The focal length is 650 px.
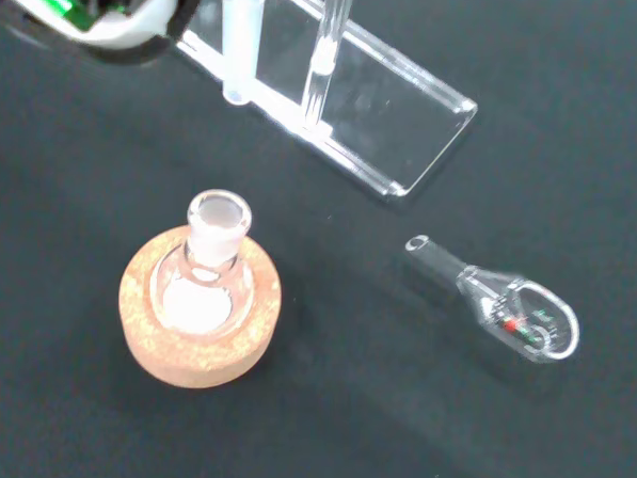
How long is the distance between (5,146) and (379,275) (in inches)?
8.88

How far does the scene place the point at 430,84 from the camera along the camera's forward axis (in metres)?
0.46

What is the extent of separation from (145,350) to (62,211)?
0.10 meters

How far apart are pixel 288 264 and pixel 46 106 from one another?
174 millimetres

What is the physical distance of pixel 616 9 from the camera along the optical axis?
0.53m

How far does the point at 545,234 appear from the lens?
0.41 m

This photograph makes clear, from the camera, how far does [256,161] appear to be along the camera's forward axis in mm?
400

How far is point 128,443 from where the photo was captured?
1.012 ft

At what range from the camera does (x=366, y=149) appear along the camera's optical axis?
0.42 m

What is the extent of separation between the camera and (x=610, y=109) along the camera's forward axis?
47.7 centimetres

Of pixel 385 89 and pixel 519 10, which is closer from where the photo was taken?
pixel 385 89

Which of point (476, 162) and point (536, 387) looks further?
point (476, 162)

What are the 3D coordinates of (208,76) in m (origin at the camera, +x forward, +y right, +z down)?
(0.425, -0.071, -0.106)

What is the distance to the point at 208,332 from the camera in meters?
0.31

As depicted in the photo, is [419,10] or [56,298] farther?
[419,10]

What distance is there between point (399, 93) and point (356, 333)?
18.0 centimetres

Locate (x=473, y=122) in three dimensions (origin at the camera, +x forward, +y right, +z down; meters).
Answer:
(0.447, 0.105, -0.080)
